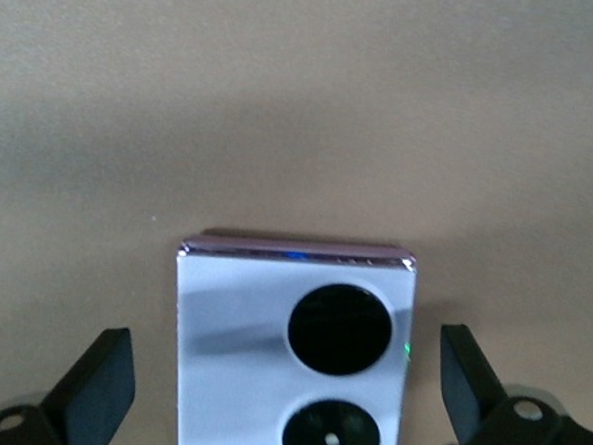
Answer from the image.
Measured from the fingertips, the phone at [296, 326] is 0.3 in away.
